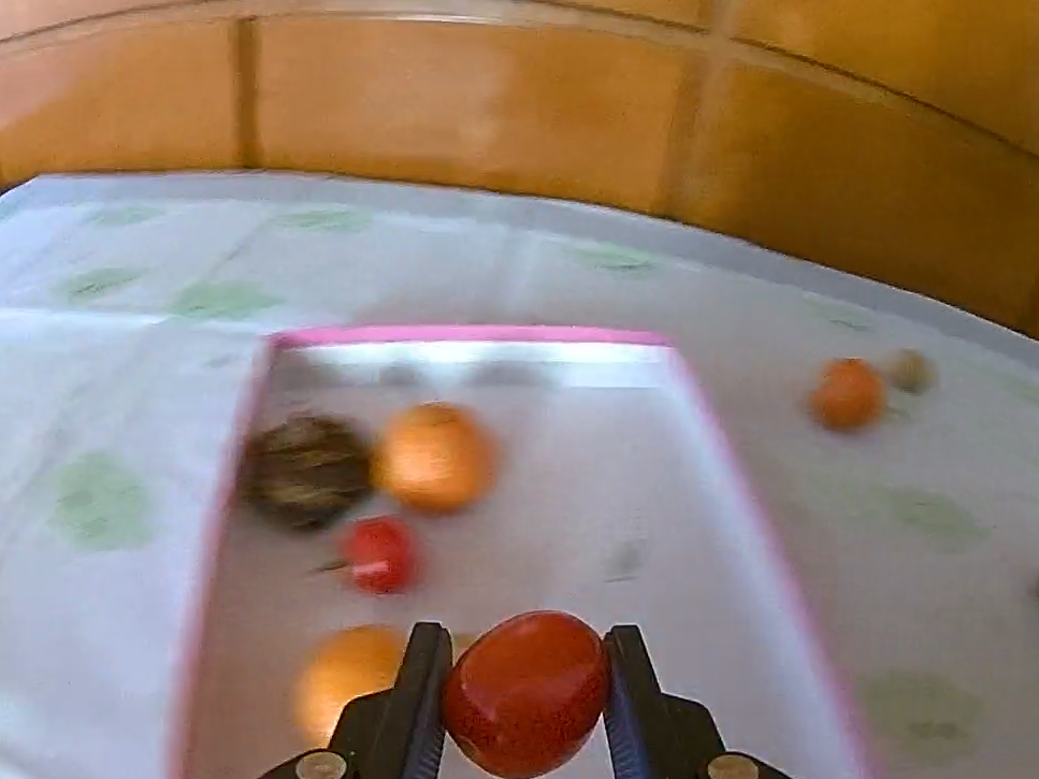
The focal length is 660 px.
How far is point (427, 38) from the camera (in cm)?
42.8
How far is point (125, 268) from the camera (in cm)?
36.5
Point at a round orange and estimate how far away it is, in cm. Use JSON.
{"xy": [847, 401], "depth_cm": 31.2}
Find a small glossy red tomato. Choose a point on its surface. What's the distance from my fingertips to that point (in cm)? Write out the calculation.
Where the fingertips would meet: pixel (519, 640), depth ≈ 13.1 cm
Small glossy red tomato: pixel (524, 696), depth ≈ 10.1 cm
Forward = object depth - fingertip depth = 10.1 - 13.1 = -3.0 cm
Right of the fingertips ≈ 0.1 cm
Down from the fingertips ≈ 0.2 cm
Total distance = √(forward² + right² + down²) = √((-3.0)² + 0.1² + 0.2²) = 3.0 cm
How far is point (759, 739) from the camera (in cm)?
19.0
